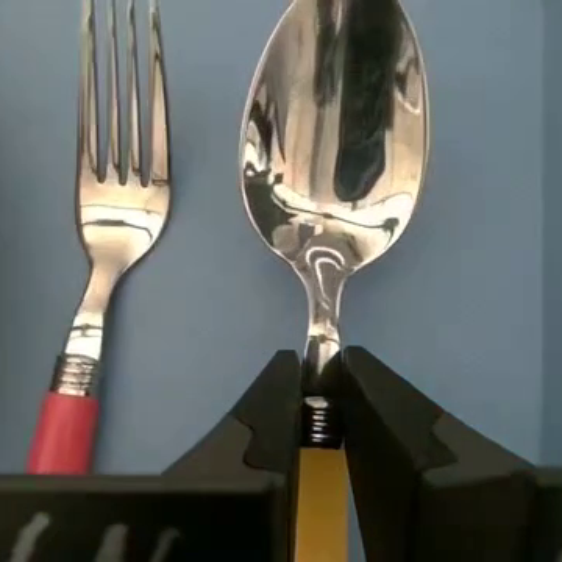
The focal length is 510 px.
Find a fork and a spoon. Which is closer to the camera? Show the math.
Fork: pixel (124, 195), depth ≈ 13.1 cm
Spoon: pixel (334, 141), depth ≈ 10.2 cm
Comparison: 10.2 < 13.1
Answer: spoon
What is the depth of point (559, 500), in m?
0.035
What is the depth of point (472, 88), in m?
0.130
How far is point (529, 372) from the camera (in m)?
0.112
